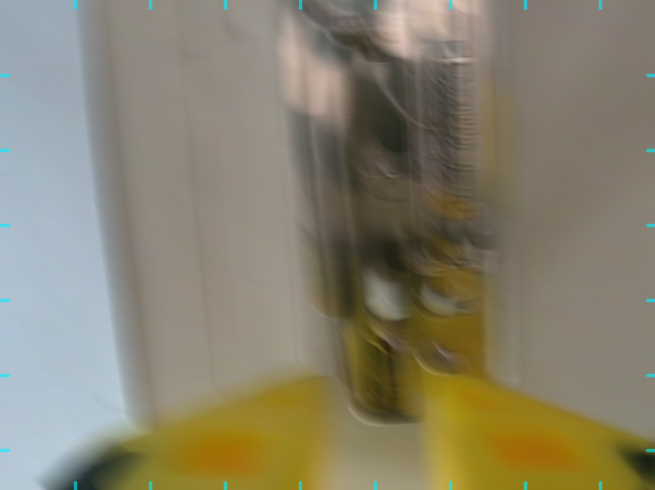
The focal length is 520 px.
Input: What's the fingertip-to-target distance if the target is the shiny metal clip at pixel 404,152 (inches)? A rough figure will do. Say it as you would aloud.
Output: two inches
